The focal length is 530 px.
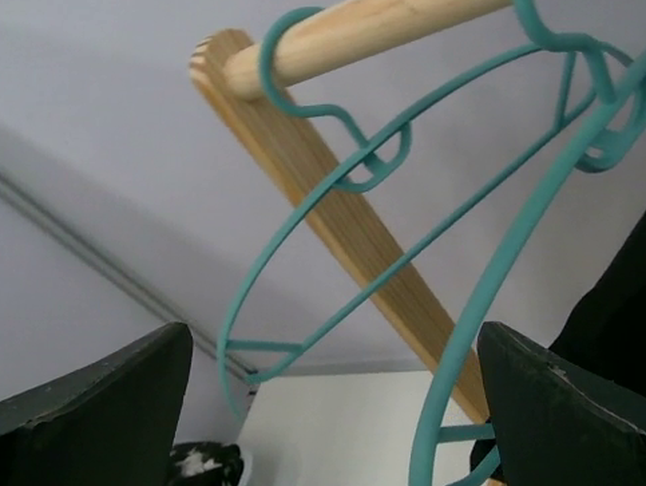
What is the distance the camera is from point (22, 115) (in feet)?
2.242

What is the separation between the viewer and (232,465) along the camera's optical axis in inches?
28.95

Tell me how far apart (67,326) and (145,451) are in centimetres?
82.6

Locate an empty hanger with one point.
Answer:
[373,276]

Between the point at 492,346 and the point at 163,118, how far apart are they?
55.4 cm

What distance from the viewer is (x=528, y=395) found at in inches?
4.22

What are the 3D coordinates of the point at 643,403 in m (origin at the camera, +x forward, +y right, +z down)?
(0.088, 0.056, 0.028)

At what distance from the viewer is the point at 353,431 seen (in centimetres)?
80.7

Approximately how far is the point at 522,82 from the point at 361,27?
26.2 centimetres

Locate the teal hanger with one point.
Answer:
(487, 296)

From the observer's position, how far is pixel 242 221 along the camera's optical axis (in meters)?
0.715

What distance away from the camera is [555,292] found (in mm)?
634

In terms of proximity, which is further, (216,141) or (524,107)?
(216,141)

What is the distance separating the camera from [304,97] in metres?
0.528

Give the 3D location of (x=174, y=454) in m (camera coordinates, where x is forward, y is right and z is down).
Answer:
(0.764, -0.217, 0.310)

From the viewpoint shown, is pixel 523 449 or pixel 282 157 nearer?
pixel 523 449

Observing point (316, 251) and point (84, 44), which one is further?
point (316, 251)

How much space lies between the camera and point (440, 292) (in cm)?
70.1

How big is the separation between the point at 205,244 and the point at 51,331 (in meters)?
0.287
